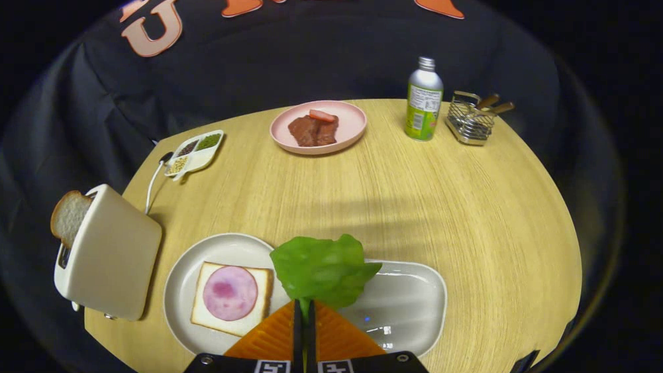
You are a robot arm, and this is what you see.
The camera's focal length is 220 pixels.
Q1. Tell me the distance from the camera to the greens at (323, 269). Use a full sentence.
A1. From the viewpoint of this photo, the greens at (323, 269) are 145 mm away.

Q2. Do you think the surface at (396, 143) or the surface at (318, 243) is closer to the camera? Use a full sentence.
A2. Looking at the surface at (396, 143) and the surface at (318, 243), what sits nearer the lens is the surface at (318, 243).

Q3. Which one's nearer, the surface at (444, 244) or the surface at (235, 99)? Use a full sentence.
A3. Between the surface at (235, 99) and the surface at (444, 244), the nearer to the camera turns out to be the surface at (444, 244).

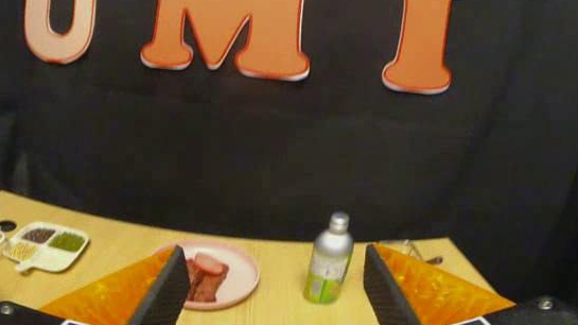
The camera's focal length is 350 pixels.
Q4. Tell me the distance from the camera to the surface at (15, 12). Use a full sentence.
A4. From the viewpoint of this photo, the surface at (15, 12) is 645 mm away.

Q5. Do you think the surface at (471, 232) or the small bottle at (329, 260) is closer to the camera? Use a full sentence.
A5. Looking at the surface at (471, 232) and the small bottle at (329, 260), what sits nearer the lens is the small bottle at (329, 260).

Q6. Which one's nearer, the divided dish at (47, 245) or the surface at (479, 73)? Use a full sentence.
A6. Between the surface at (479, 73) and the divided dish at (47, 245), the nearer to the camera turns out to be the divided dish at (47, 245).

